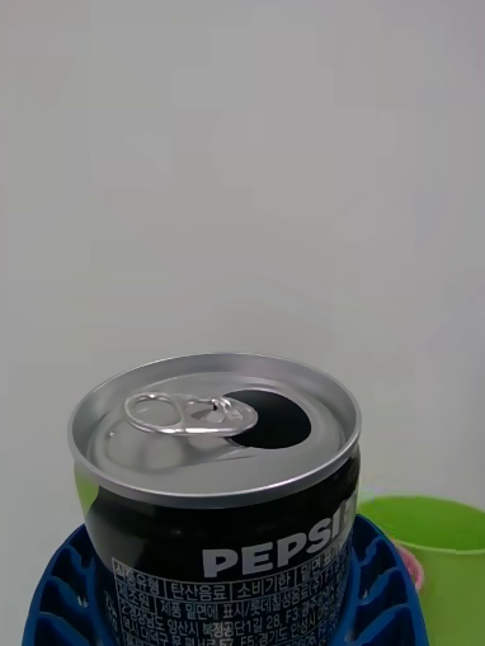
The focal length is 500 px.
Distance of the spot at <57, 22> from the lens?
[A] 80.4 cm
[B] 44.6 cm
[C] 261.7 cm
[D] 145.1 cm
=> [B] 44.6 cm
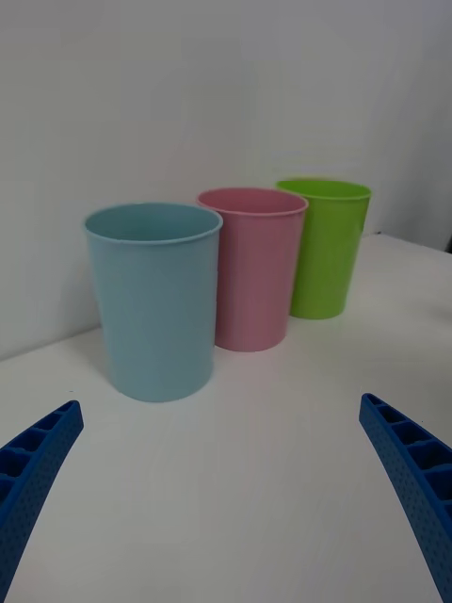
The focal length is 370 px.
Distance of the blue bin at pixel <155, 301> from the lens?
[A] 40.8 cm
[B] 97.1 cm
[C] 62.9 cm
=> [A] 40.8 cm
